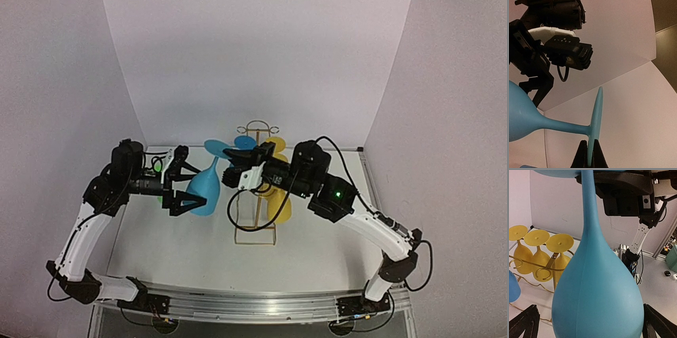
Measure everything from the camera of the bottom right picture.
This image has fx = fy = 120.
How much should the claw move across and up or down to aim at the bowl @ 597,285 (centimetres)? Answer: right 0.4, then up 4.2
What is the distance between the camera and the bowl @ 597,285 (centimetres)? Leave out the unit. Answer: 6.6
